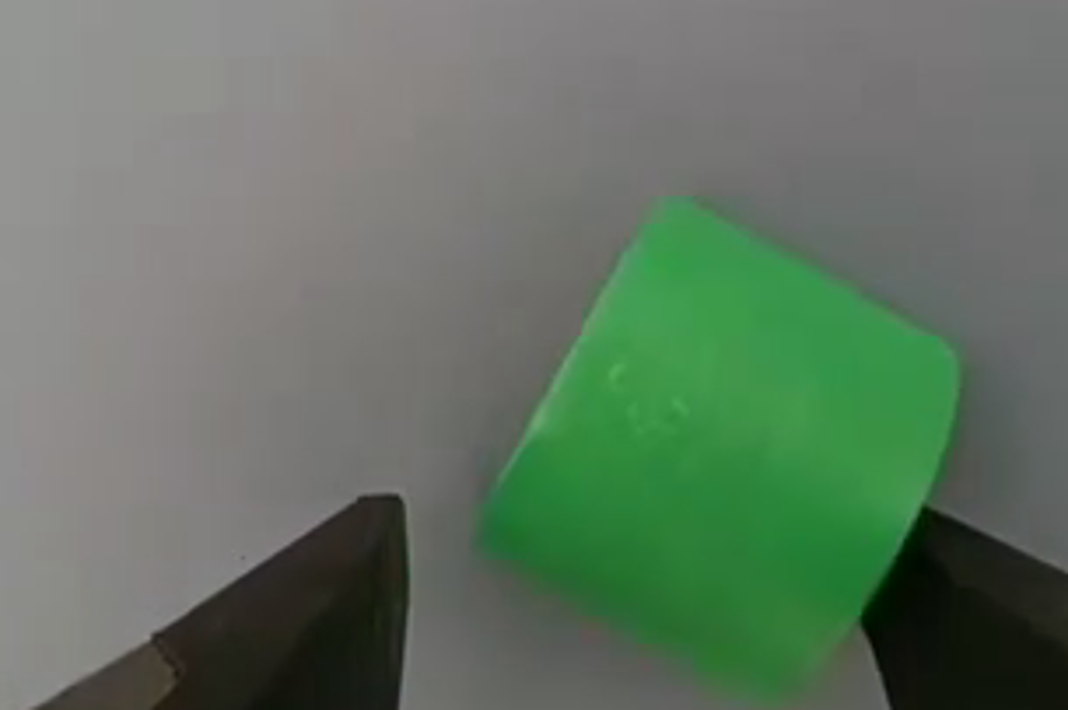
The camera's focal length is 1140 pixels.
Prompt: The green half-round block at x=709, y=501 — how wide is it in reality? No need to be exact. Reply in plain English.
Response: In reality, the green half-round block at x=709, y=501 is 0.03 m wide.

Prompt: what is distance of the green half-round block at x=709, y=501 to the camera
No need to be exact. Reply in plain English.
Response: The z-distance from the camera to the green half-round block at x=709, y=501 is 0.09 m.

